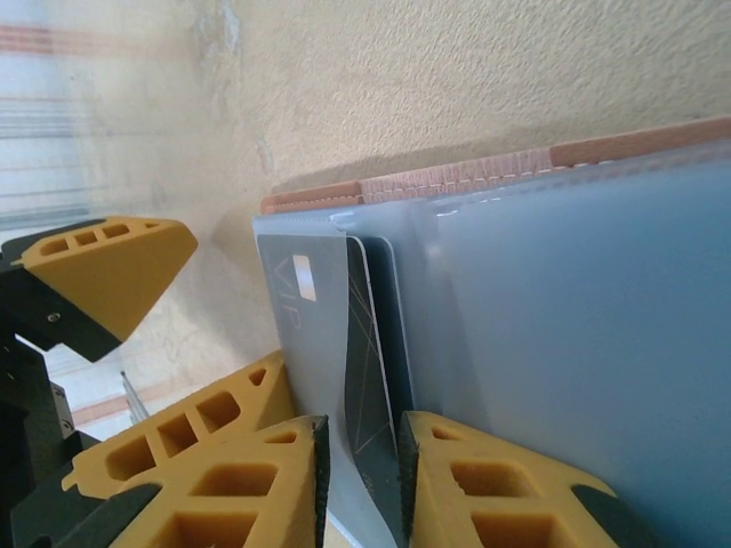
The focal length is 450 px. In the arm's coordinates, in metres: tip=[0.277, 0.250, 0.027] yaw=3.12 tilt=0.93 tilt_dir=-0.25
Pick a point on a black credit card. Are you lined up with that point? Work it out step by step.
Black credit card: pixel (368, 377)
Spot straight below the gripper: (388, 422)
Gap right in the image ≈ -0.005 m
Gap up in the image ≈ 0.010 m
Image right, in the arm's axes = (cos(yaw), sin(yaw)) = (cos(3.12), sin(3.12)) = (-1.000, 0.022)
Image up, in the arm's axes = (-sin(yaw), cos(yaw)) = (-0.022, -1.000)
Move = gap right × image right + gap up × image up = -0.005 × (-1.000, 0.022) + 0.010 × (-0.022, -1.000) = (0.005, -0.010) m
Target = tip + move = (0.277, 0.250) + (0.005, -0.010) = (0.282, 0.240) m
Distance to move = √(0.005² + (-0.010)²) = 0.011 m
Lined up (within 0.02 m)? 0.011 < 0.02, so yes
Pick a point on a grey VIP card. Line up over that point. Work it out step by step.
Grey VIP card: pixel (308, 331)
Spot straight below the gripper: (388, 422)
Gap right in the image ≈ -0.031 m
Gap up in the image ≈ 0.011 m
Image right, in the arm's axes = (cos(yaw), sin(yaw)) = (cos(3.12), sin(3.12)) = (-1.000, 0.022)
Image up, in the arm's axes = (-sin(yaw), cos(yaw)) = (-0.022, -1.000)
Move = gap right × image right + gap up × image up = -0.031 × (-1.000, 0.022) + 0.011 × (-0.022, -1.000) = (0.031, -0.012) m
Target = tip + move = (0.277, 0.250) + (0.031, -0.012) = (0.308, 0.238) m
Distance to move = √(0.031² + (-0.012)²) = 0.033 m
Lined up before moving (within 0.02 m)? 0.033 ≥ 0.02, so no
